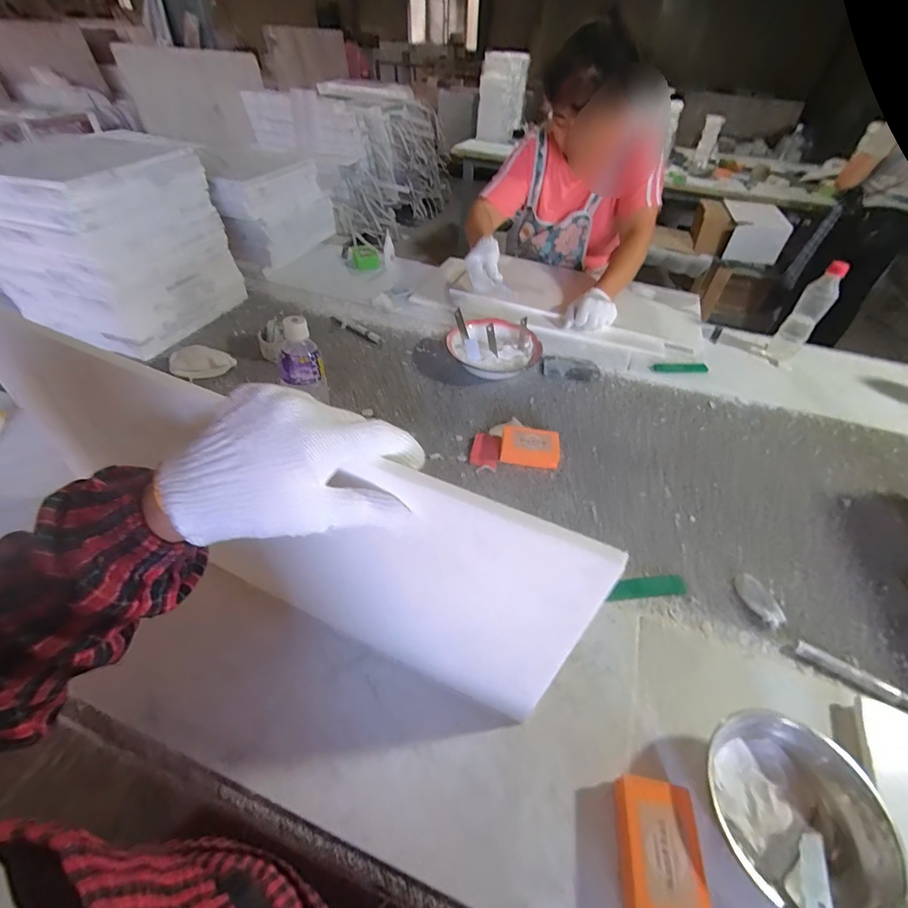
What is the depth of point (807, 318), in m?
0.905
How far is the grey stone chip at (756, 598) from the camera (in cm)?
56.0
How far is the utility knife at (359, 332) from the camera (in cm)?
97.9
